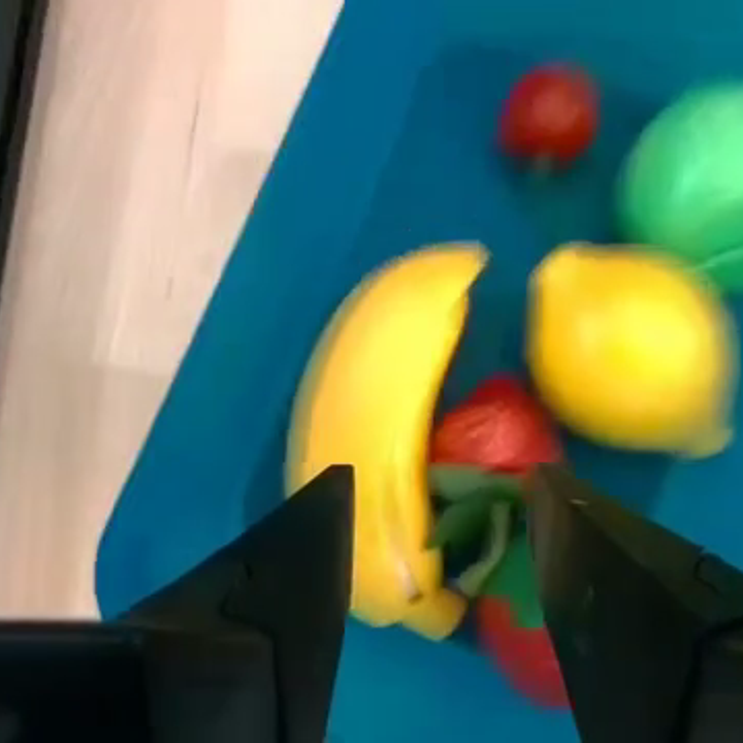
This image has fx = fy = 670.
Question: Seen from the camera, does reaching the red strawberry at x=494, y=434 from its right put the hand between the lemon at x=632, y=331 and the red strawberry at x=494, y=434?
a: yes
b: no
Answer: a

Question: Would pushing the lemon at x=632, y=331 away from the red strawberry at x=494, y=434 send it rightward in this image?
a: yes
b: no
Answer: a

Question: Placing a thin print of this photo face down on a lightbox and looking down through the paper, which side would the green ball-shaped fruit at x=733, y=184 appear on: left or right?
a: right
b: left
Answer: b

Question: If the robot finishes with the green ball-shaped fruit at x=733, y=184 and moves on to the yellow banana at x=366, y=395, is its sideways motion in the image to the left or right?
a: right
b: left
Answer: b

